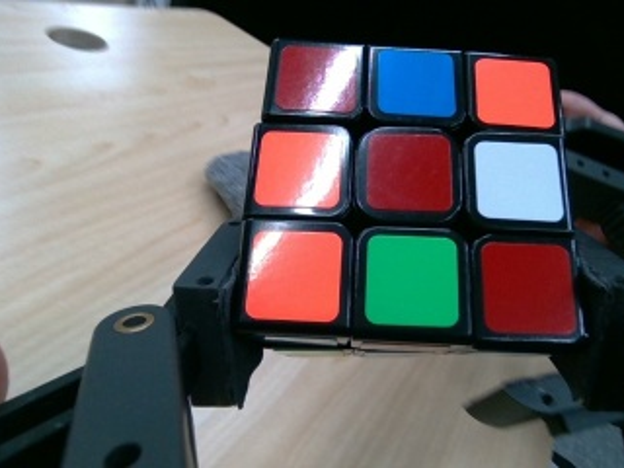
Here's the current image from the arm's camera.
For this image, determine the depth of the point at <14, 279>. Round it. Write numbers in words. Twenty-one centimetres.
For this image, determine the depth of the cube at <414, 195>. Round it. Write numbers in words. Eight centimetres.
For this image, determine the depth of the point at <307, 123>. Round it. Write numbers in words. Nine centimetres.
For this image, determine the depth of the point at <195, 361>. Round it. Write numbers in words. Eight centimetres.
For this image, determine the depth of the point at <406, 435>. Round it. Write numbers in words. Twenty-one centimetres.
For this image, determine the depth of the point at <275, 168>. Round it. Write numbers in words. Nine centimetres.
